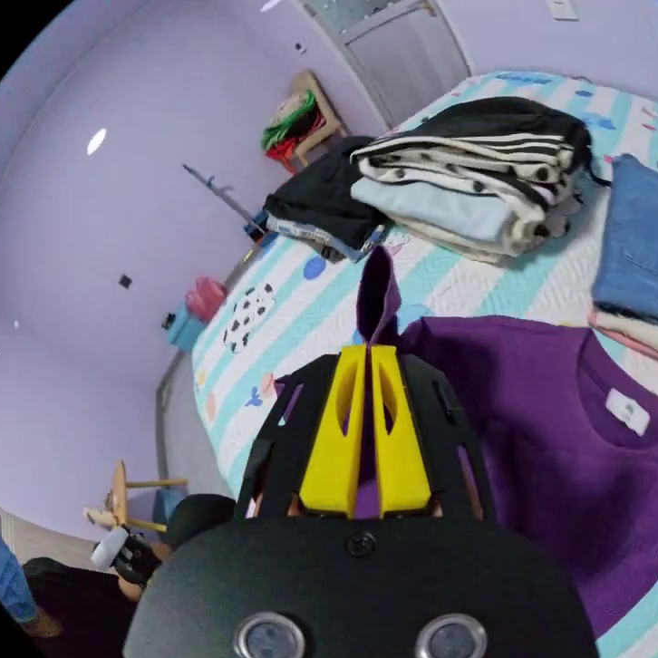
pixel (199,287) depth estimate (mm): 2321
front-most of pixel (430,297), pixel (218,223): pixel (430,297)
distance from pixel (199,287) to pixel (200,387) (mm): 1928
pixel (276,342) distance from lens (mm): 557
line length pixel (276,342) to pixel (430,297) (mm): 334
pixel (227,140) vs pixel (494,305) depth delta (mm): 1507
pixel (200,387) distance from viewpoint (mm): 696
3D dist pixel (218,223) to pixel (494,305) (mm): 2453
